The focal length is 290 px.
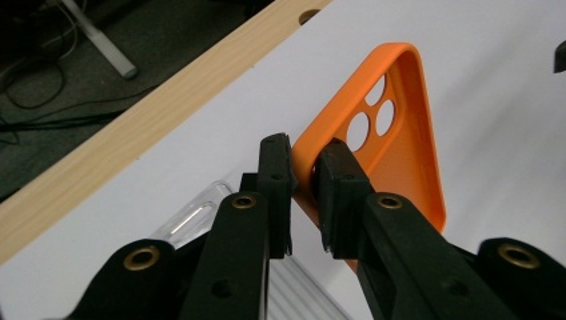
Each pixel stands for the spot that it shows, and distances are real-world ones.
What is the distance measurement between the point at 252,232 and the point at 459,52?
1.450ft

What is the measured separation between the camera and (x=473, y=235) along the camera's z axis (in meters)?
0.289

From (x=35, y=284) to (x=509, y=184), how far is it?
1.700ft

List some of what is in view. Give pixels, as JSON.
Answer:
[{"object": "case", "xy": [394, 154]}]

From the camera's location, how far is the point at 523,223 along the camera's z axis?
11.40 inches

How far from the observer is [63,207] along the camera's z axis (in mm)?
363

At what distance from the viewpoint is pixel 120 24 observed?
146.8 centimetres

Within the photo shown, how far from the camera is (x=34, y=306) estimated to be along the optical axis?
0.972ft

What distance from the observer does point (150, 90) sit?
4.143 ft

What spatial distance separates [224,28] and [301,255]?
135.0 cm

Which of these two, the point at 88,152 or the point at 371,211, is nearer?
the point at 371,211

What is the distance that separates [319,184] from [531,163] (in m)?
0.341

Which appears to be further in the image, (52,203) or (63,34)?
(63,34)

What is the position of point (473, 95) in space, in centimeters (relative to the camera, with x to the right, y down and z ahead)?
(24.1, -8.1, 36.0)

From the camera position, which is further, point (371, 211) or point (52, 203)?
point (52, 203)

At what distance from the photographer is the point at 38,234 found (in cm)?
35.0

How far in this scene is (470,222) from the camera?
0.968 feet

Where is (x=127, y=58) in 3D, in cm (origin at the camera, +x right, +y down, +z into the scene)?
(-72.8, -48.1, 135.7)
